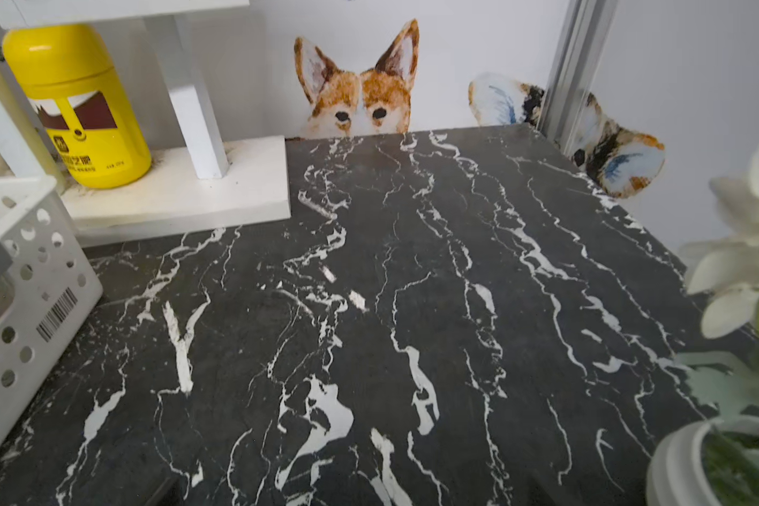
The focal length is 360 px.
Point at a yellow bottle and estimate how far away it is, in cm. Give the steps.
Position in the image: (59, 62)
Edges: (41, 121), (119, 82)
Size in the image = sqrt((119 - 41)^2 + (121 - 82)^2) = 87 px
True size: about 7.0 cm
Distance = focal length * true size / size in the image = 360 * 7.0 / 87 = 29.0 cm
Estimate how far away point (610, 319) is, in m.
0.234
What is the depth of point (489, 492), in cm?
16.2
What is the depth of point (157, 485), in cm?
17.1
